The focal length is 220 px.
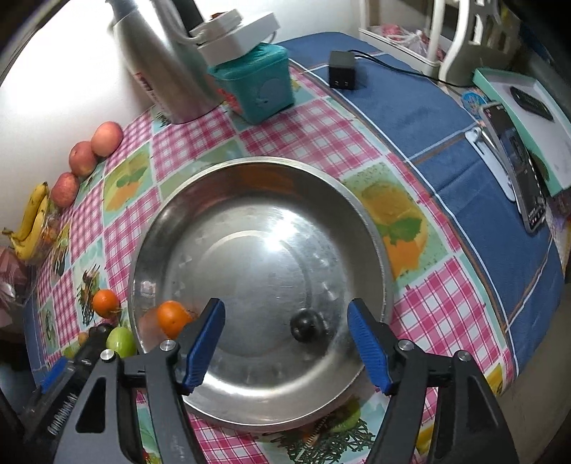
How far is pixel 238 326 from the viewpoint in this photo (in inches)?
7.19

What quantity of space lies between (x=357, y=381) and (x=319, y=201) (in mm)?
145

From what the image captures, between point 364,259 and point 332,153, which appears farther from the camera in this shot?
point 332,153

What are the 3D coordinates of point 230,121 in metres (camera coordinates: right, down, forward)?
(-0.075, -0.170, 0.258)

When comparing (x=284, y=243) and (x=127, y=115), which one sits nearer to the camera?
(x=284, y=243)

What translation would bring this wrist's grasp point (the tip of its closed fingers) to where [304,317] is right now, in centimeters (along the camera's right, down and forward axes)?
(1.3, 1.6, 2.4)

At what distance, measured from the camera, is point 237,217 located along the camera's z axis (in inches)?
8.31

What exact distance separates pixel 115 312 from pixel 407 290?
313 mm

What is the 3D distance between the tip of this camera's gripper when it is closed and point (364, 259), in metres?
0.073

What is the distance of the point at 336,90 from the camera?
0.245 m

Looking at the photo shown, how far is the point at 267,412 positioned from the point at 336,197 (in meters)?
0.184

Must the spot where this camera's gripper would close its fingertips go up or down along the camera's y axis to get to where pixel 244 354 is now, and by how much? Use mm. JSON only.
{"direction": "down", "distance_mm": 60}

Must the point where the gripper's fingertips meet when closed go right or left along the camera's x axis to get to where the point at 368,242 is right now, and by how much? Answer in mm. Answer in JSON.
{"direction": "right", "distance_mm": 61}

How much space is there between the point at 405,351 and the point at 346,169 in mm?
183

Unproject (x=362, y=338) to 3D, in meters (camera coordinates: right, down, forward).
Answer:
(0.035, 0.042, 0.089)

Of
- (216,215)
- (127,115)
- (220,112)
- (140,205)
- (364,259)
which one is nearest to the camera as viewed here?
(364,259)

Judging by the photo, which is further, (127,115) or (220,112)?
(127,115)

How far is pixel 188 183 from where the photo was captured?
19.5 cm

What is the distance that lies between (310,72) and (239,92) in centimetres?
16.1

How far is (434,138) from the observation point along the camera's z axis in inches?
7.89

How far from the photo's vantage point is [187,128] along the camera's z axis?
0.892ft

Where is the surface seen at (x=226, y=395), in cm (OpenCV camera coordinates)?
(-5.2, 13.4, 15.7)

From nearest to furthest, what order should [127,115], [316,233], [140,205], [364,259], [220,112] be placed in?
[364,259]
[316,233]
[140,205]
[220,112]
[127,115]

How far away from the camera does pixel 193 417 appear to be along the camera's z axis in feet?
0.525

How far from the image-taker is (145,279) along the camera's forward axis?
189mm

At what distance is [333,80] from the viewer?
23.2 centimetres

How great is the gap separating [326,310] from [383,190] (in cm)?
12.5
